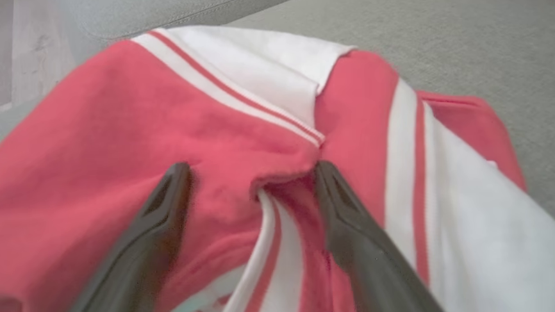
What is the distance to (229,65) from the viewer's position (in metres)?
0.125

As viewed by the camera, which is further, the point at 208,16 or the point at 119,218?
the point at 208,16

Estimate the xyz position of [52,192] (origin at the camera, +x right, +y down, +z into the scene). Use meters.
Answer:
(-0.065, 0.011, 0.084)

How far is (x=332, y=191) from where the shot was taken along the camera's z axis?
9.2 centimetres

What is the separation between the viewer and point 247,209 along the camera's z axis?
91 millimetres

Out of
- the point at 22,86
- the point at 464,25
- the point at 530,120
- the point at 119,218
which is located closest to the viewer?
the point at 119,218

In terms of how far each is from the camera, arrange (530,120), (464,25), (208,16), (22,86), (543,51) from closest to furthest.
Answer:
1. (530,120)
2. (543,51)
3. (464,25)
4. (208,16)
5. (22,86)

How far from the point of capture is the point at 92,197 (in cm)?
8.9

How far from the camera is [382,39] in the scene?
242 mm

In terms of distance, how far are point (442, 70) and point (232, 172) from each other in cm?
17.8

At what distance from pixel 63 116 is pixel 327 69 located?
102 millimetres

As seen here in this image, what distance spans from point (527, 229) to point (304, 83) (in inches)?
3.47

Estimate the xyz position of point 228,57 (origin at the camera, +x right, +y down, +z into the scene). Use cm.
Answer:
(-2.0, -4.0, 12.6)

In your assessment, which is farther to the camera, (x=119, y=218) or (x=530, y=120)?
(x=530, y=120)

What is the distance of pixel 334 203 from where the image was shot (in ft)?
0.289

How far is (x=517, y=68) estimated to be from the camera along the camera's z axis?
21.2 centimetres

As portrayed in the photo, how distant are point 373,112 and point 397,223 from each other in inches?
1.71

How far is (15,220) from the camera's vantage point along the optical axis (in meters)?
0.077

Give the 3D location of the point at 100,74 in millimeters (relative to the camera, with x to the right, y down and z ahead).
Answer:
(-64, -30, 107)

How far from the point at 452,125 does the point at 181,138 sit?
11.8cm

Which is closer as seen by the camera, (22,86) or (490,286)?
(490,286)

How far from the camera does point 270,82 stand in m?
0.123

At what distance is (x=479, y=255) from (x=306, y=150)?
61 millimetres
